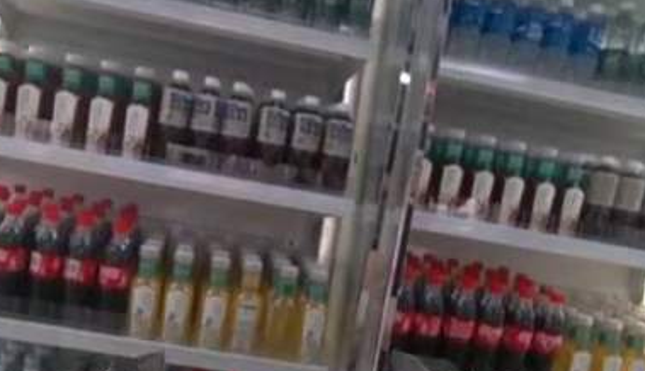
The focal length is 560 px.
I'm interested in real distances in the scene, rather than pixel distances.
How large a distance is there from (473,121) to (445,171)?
12.80 inches

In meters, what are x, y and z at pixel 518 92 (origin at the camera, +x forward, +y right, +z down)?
(1.344, 0.431, -0.204)

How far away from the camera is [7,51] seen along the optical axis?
1088 mm

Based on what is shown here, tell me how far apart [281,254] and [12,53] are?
72.9 centimetres

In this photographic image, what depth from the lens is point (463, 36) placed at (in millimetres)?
1354

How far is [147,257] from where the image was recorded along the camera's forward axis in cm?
110.4

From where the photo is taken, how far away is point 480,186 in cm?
130.1

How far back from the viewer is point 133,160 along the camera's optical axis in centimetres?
108.8

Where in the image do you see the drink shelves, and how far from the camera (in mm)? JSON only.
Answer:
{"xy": [264, 160], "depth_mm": 1206}

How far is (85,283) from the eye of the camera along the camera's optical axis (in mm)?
1069

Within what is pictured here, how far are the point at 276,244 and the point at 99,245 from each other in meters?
0.49

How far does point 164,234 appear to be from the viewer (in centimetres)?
130.7

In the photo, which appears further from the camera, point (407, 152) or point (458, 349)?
point (458, 349)

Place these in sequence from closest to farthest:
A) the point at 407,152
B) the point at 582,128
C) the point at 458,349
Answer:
the point at 407,152
the point at 458,349
the point at 582,128

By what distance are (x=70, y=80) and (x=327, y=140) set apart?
0.55 m

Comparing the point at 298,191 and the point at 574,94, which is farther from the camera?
the point at 574,94

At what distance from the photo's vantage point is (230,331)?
45.06 inches

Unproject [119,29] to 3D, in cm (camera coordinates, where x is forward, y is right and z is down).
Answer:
(134.0, -49.4, -37.8)
